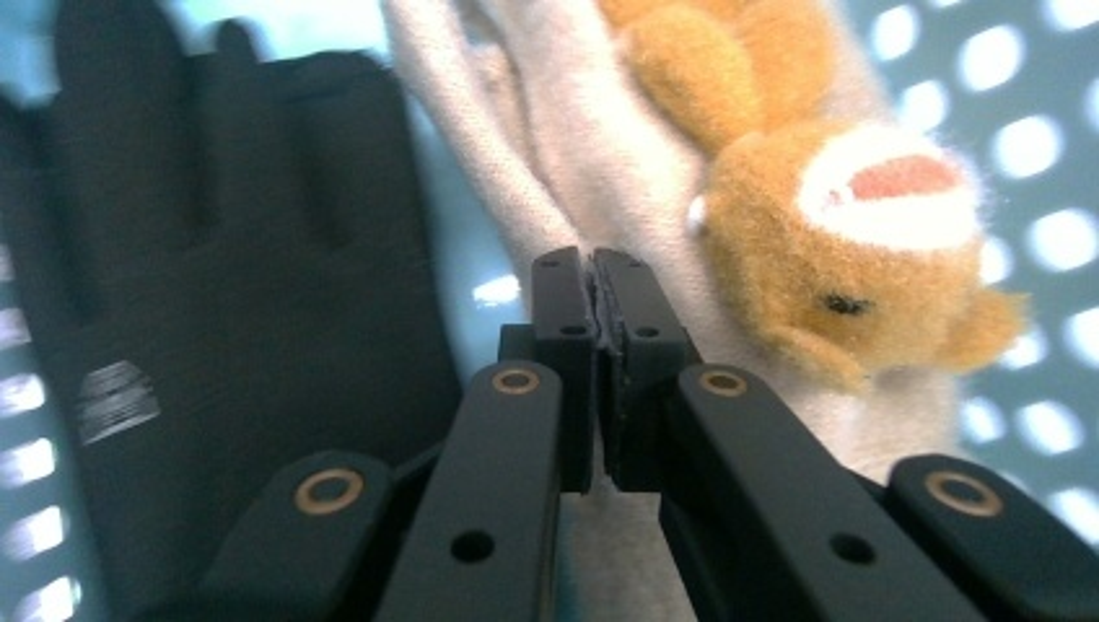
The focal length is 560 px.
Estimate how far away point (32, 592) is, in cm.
12.3
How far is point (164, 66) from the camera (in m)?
0.123
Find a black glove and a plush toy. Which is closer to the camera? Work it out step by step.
Black glove: pixel (211, 187), depth ≈ 11.6 cm
Plush toy: pixel (838, 216), depth ≈ 7.3 cm
Compare the depths: 7.3 < 11.6
Answer: plush toy
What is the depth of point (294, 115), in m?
0.119
